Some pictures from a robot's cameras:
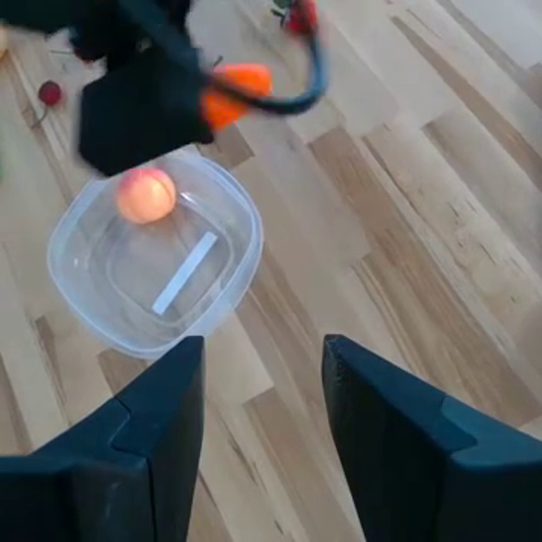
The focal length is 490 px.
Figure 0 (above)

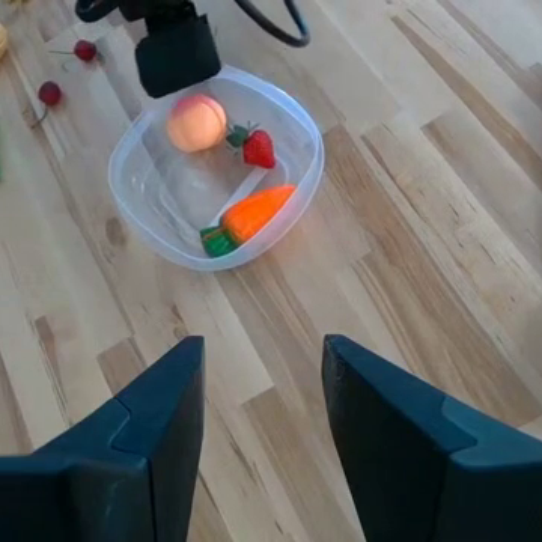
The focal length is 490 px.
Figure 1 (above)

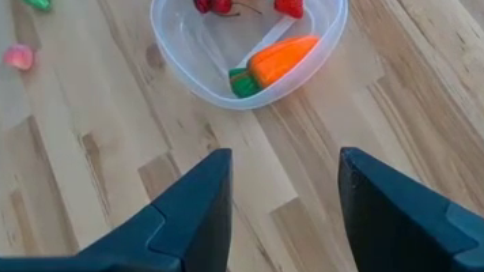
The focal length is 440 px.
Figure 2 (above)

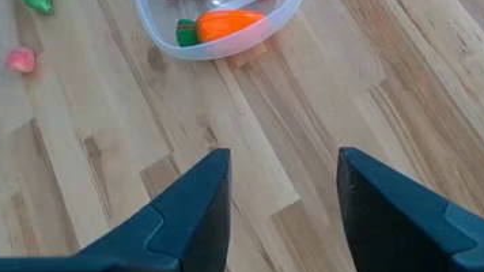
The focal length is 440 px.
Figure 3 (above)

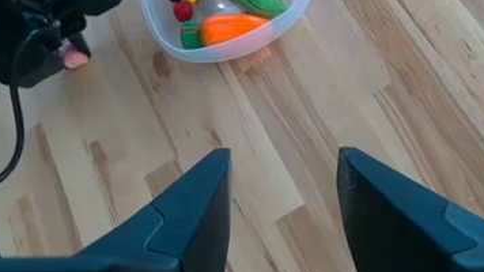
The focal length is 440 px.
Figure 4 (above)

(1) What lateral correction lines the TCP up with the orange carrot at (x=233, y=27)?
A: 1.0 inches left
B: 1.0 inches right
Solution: A
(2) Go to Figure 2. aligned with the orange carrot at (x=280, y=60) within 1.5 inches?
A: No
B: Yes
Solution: A
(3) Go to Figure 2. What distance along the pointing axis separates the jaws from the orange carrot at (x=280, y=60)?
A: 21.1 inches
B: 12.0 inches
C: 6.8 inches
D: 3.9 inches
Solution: B
